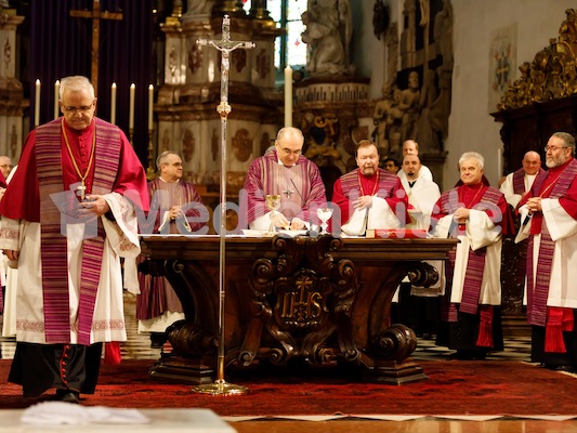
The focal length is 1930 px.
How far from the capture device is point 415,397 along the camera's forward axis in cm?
1153

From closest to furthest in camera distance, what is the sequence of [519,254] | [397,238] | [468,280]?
1. [397,238]
2. [468,280]
3. [519,254]

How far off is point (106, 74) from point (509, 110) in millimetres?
8841

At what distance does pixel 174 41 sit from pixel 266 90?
5.68ft

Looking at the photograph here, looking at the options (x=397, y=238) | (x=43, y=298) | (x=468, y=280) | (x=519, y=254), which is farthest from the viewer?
(x=519, y=254)

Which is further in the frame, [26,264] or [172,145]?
[172,145]

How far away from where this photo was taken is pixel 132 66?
104ft

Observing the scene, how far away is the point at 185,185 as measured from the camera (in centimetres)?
1751

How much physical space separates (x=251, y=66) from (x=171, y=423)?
2656cm

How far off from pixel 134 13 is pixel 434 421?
22.7 metres

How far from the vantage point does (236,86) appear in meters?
30.9

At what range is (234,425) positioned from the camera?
9.44m

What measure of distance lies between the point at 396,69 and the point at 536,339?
1671 cm

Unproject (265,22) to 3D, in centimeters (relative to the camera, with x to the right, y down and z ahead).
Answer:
(-37, -319, 3176)

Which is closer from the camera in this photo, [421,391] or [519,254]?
[421,391]

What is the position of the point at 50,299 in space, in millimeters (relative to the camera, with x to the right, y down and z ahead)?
(-1307, 454, 10599)

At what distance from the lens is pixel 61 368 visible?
34.8ft

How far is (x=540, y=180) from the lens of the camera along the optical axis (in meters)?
15.4

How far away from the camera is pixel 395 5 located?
1264 inches

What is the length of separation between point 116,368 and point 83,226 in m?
3.06

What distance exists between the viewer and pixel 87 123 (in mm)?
10844

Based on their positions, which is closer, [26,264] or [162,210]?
[26,264]

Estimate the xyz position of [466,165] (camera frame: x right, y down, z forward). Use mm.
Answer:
(1500, -434, 16340)
